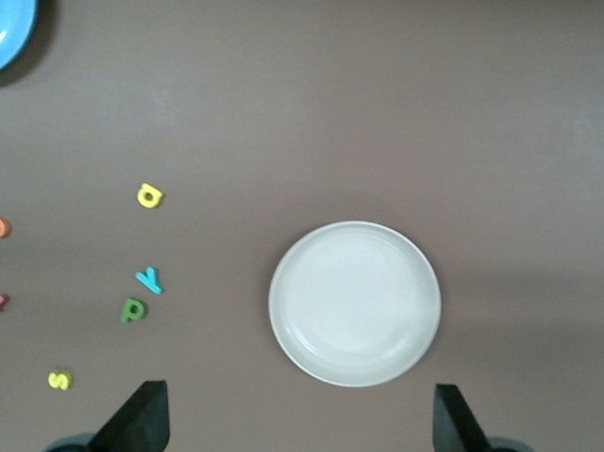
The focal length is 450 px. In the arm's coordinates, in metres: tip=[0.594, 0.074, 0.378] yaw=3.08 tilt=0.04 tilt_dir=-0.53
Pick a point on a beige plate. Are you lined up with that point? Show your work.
Beige plate: at (354, 304)
Going straight down, the gripper lands at: (334, 249)
Error right in the image ≈ 0.023 m
Error up in the image ≈ -0.067 m
Image right, in the arm's axes = (cos(yaw), sin(yaw)) = (cos(3.08), sin(3.08)) = (-0.998, 0.062)
Image up, in the arm's axes = (-sin(yaw), cos(yaw)) = (-0.062, -0.998)
Move = error right * image right + error up * image up = 0.023 * (-0.998, 0.062) + (-0.067) * (-0.062, -0.998) = (-0.019, 0.068) m
Target = tip + move = (0.594, 0.074) + (-0.019, 0.068) = (0.575, 0.142) m
Distance to move = sqrt((-0.019)^2 + 0.068^2) = 0.071 m
Lined up (within 0.02 m)? 0.071 >= 0.02, so no
